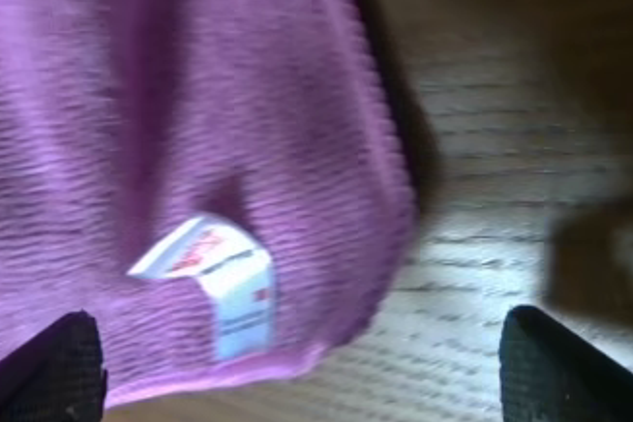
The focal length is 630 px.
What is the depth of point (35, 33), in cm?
11.0
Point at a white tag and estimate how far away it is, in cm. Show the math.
Position in the image: (208, 250)
Edges: (169, 235), (272, 334)
Size in the image = √((272 − 169)² + (334 − 235)²) = 143 px
Actual size ≈ 2.9 cm
Distance = focal length × actual size ÷ size in the image = 630 × 2.9 ÷ 143 = 12.8 cm
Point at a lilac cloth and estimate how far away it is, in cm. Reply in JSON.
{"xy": [74, 62], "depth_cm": 11.1}
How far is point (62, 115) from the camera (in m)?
0.115
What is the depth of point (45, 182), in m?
0.125
